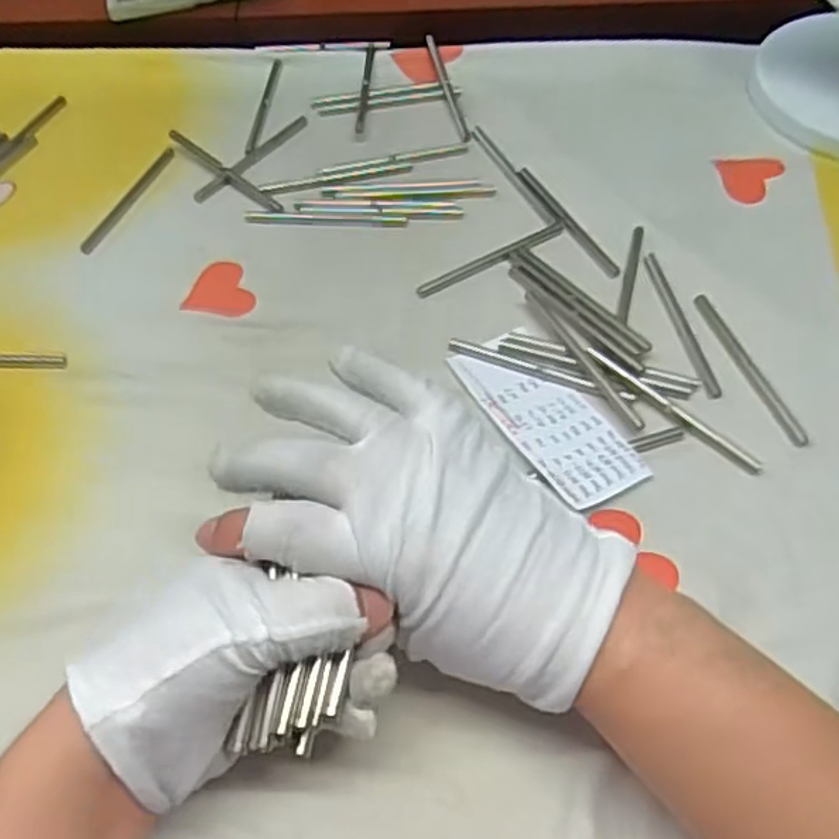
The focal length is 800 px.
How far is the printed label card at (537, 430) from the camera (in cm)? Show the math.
Opposite edges: (456, 352), (598, 505)
True size ≈ 9.8 cm
Size in the image = √((598 − 456)² + (505 − 352)²) = 209 px
Distance from the camera = focal length × true size / size in the image = 800 × 9.8 / 209 = 37.5 cm
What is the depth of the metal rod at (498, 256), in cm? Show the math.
Opposite edges: (416, 294), (561, 226)
True size ≈ 8.7 cm
Size in the image = √((561 − 416)² + (294 − 226)²) = 160 px
Distance from the camera = focal length × true size / size in the image = 800 × 8.7 / 160 = 43.5 cm
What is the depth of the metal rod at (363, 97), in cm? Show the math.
Opposite edges: (370, 44), (359, 137)
True size ≈ 6.1 cm
Size in the image = √((370 − 359)² + (137 − 44)²) = 94 px
Distance from the camera = focal length × true size / size in the image = 800 × 6.1 / 94 = 51.9 cm
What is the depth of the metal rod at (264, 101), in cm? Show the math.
Opposite edges: (279, 59), (249, 154)
True size ≈ 6.5 cm
Size in the image = √((279 − 249)² + (154 − 59)²) = 100 px
Distance from the camera = focal length × true size / size in the image = 800 × 6.5 / 100 = 52.0 cm
